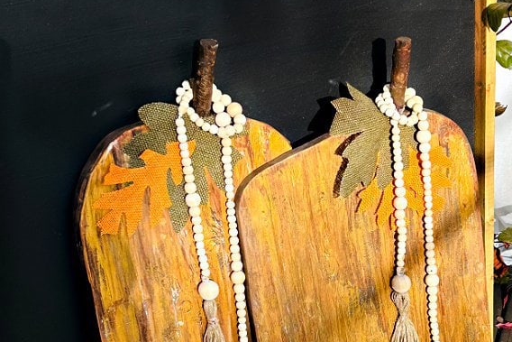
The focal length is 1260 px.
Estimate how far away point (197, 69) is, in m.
1.305
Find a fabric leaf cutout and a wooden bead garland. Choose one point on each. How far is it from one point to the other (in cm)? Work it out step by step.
Fabric leaf cutout: at (140, 189), depth ≈ 132.9 cm
Wooden bead garland: at (208, 294), depth ≈ 137.5 cm
Gap in the image plane ≈ 13.2 cm
Depth gap = 137.5 - 132.9 = 4.6 cm
Total distance = sqrt(gap in the image plane^2 + depth gap^2) = sqrt(13.2^2 + 4.6^2) = 14.0 cm
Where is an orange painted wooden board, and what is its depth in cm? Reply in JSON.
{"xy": [359, 311], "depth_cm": 144.9}
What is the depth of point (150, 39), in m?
1.299
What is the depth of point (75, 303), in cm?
137.5
